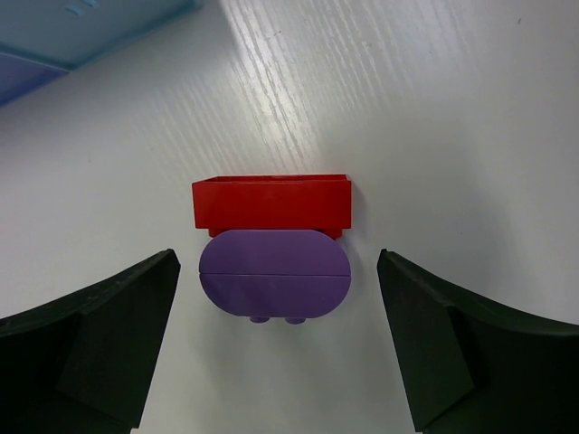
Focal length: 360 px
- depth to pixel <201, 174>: 17.1 centimeters
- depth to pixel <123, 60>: 16.5 centimeters
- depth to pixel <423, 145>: 15.6 centimeters
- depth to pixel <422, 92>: 15.2 centimeters
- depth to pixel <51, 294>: 19.4 centimeters
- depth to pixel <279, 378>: 18.7 centimeters
